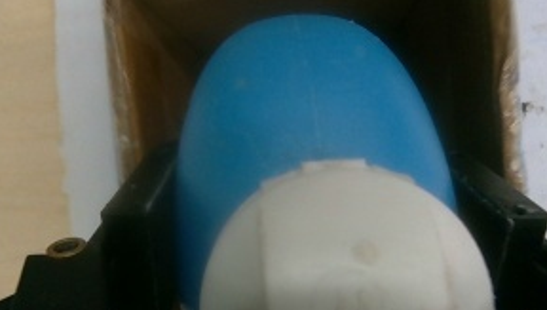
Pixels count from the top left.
**Question:** How far is the white cap near (346,278) from where the picture was taken? Give it in inches. A rough figure will do. Return JSON.
**Answer:** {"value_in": 2}

**Question:** How far away does the surface at (449,122) sit from the point where this was shot? Give it in inches. A rough figure will do. Return JSON.
**Answer:** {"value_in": 5}

**Question:** Which is closest to the camera between the surface at (35,265) and the surface at (37,96)? Return JSON.
**Answer:** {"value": "surface at (35,265)"}

**Question:** Camera-to-surface at (103,244) range? Give it in inches. A rough figure will do. Return JSON.
**Answer:** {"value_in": 3}

**Question:** Of the surface at (517,246) and the surface at (31,223), which sits deeper in the scene? Return JSON.
**Answer:** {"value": "surface at (31,223)"}

**Question:** Give me the range from the camera to the surface at (228,153). Give it in inches. A rough figure will do. Return JSON.
**Answer:** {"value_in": 3}

